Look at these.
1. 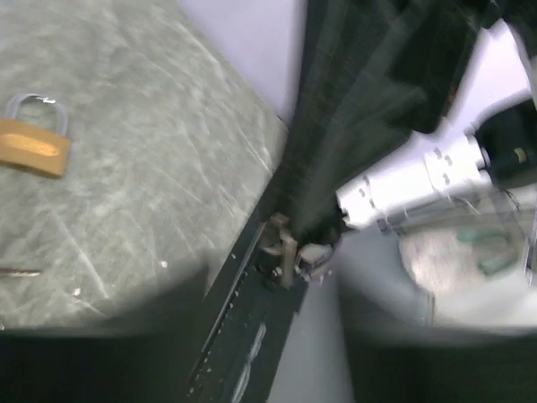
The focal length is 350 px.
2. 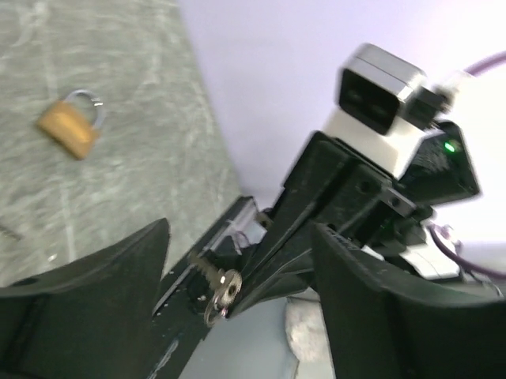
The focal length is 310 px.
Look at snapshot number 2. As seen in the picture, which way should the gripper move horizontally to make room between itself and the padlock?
right
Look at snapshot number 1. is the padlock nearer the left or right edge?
left
